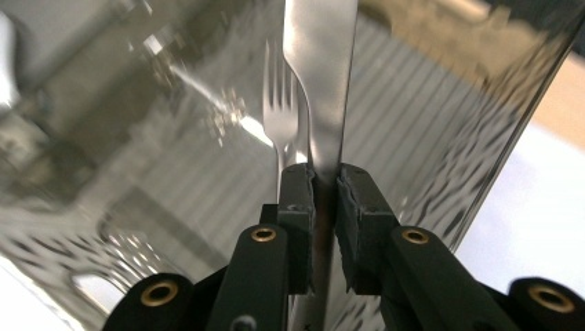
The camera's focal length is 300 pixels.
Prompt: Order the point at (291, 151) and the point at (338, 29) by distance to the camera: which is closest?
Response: point at (338, 29)

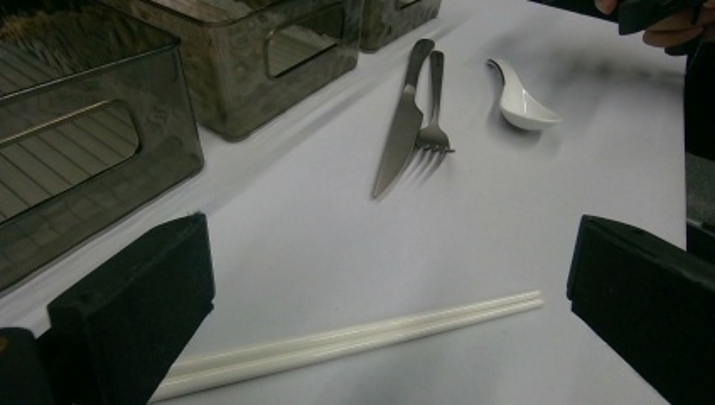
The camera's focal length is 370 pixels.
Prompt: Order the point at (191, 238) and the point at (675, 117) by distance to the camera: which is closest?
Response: point at (191, 238)

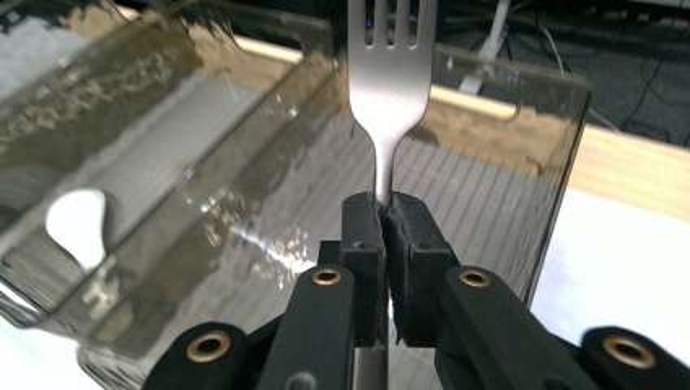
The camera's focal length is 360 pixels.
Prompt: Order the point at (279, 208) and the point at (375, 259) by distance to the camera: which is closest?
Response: point at (375, 259)

